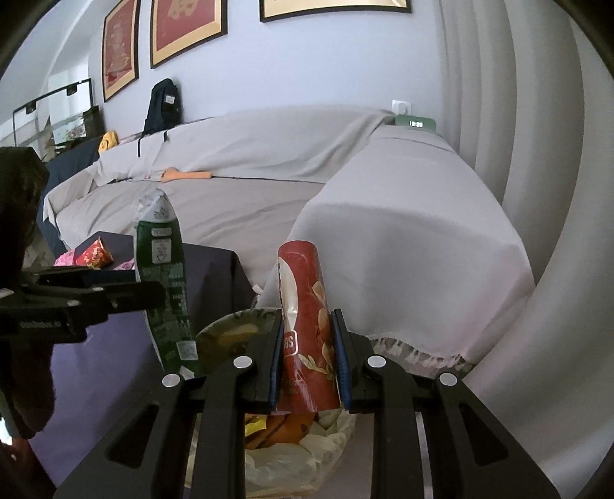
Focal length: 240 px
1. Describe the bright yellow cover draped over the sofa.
The sofa cover is light grey, not yellow.
2. How far is it from the spot at [165, 276] over to the red chips tube at [303, 299]?
Approximately 10.3 centimetres
3. Find which of the spot at [359, 99] and the red chips tube at [303, 299] lies farther from the camera.
The spot at [359, 99]
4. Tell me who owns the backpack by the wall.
Can't tell who owns it.
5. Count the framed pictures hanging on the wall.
Three framed pictures are visible on the wall.
